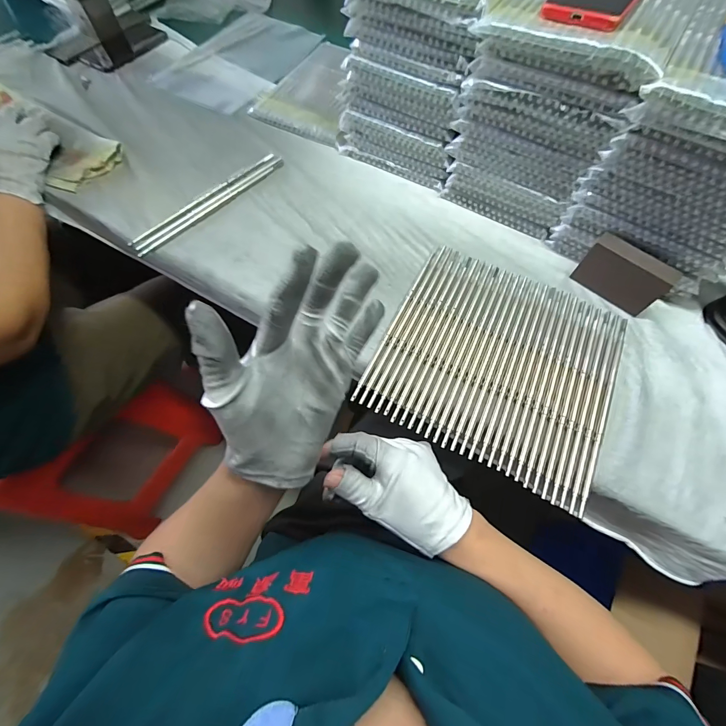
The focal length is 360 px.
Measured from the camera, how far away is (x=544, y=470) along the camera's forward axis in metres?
0.366

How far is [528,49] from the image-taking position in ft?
1.191

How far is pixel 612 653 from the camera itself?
26.4cm

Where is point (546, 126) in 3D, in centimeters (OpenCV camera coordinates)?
(21.5, -27.5, 40.4)

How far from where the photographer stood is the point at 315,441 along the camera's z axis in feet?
0.847

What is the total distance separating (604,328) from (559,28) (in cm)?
32.9

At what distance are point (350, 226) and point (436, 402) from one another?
0.952 feet

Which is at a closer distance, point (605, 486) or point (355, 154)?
point (605, 486)

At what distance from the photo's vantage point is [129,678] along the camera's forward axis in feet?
0.597

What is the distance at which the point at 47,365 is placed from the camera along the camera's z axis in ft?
1.864

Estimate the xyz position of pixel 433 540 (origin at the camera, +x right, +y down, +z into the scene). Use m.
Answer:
(0.054, 0.134, 0.272)

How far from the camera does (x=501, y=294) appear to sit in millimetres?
469

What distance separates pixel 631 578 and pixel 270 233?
0.699 m

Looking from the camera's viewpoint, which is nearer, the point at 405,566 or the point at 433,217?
the point at 405,566

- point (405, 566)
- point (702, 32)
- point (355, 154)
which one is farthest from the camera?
point (355, 154)

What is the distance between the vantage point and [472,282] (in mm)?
477

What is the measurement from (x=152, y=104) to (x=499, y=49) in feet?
1.916

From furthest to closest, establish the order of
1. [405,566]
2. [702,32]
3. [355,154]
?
[355,154] → [702,32] → [405,566]

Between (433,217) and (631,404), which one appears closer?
(631,404)

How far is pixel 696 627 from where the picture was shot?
0.454 metres

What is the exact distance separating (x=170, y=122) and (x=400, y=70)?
1.315ft

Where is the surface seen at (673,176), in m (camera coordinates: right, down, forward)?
(0.326, -0.195, 0.359)

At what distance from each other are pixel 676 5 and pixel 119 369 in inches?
35.16
